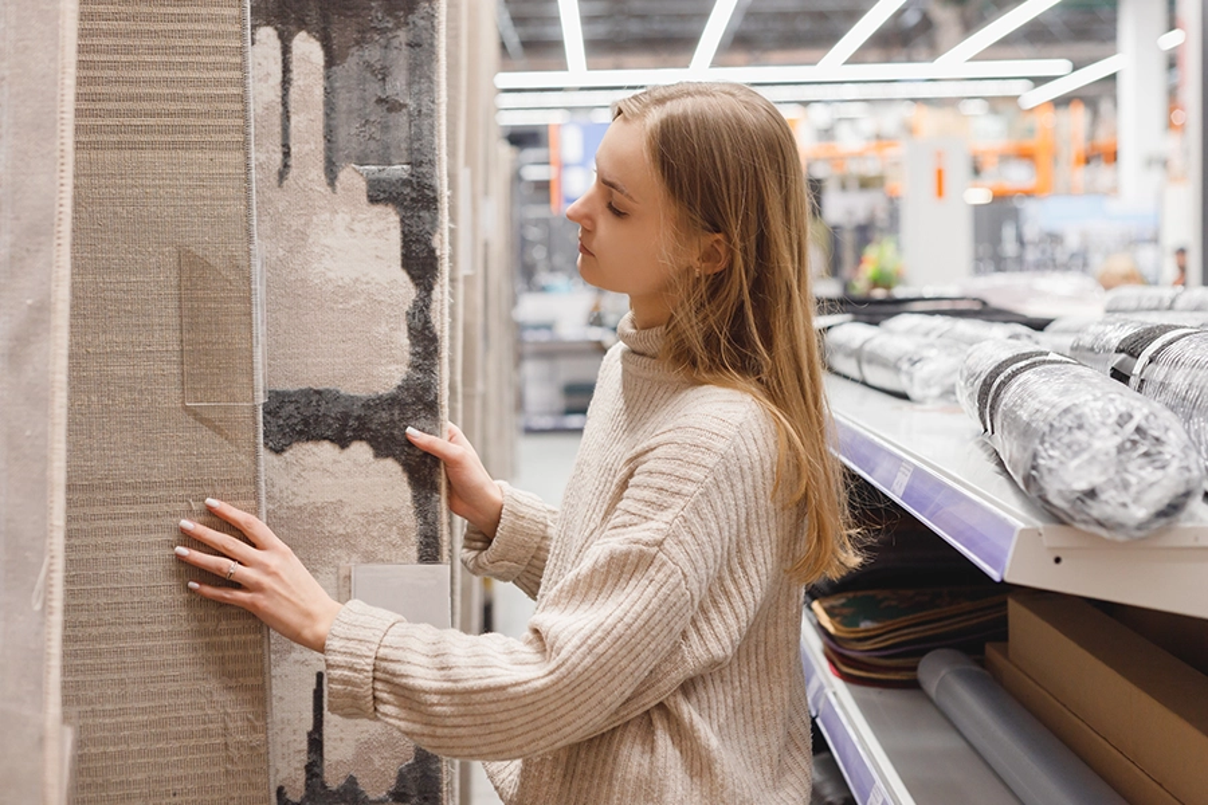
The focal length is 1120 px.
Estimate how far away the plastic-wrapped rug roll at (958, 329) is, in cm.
198.1
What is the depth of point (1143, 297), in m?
2.27
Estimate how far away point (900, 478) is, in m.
1.28
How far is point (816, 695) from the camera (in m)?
1.95
